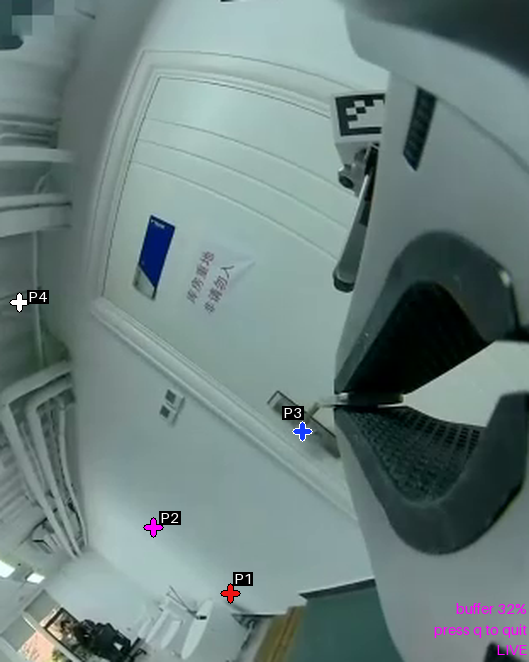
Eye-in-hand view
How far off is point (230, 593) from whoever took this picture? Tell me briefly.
Point (230, 593) appears at a camera distance of 1.61 m.
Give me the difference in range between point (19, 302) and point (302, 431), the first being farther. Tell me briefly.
The depth gap between point (302, 431) and the farther point (19, 302) is 0.21 m.
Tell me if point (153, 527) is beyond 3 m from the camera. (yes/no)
no
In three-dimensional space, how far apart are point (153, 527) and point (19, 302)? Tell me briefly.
Point (19, 302) lies at a distance from point (153, 527) of about 2.08 m.
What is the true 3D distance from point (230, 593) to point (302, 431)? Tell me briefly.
As the crow flies, point (230, 593) to point (302, 431) is 2.25 m.
